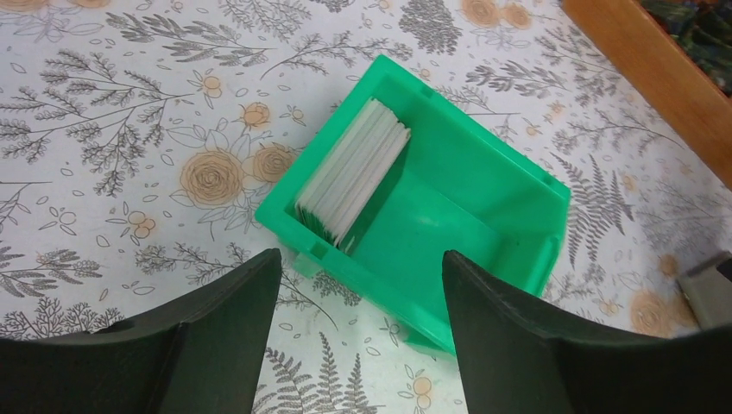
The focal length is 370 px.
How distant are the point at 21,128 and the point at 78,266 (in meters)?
0.094

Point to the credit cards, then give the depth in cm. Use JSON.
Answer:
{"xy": [354, 172], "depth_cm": 21.3}

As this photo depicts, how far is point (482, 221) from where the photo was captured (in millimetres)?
281

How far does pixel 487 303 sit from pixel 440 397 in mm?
184

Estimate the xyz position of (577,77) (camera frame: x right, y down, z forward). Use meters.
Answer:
(0.205, -0.131, 0.359)

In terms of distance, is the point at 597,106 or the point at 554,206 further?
the point at 597,106

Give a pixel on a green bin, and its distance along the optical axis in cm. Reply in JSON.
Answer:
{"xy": [483, 198], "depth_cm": 25.9}

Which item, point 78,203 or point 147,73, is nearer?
point 78,203

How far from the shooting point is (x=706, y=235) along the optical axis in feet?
1.152

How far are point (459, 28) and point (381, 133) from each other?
18.1 centimetres

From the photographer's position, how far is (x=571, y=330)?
0.072 m

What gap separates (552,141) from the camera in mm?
331

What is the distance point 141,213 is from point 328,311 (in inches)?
5.26

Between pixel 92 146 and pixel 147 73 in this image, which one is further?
pixel 147 73

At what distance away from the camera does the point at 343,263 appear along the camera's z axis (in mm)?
176

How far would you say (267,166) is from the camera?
259 millimetres

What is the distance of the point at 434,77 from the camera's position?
12.41 inches

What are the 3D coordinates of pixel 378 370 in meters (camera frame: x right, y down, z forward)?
(0.007, 0.105, 0.243)

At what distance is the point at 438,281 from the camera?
0.874 ft
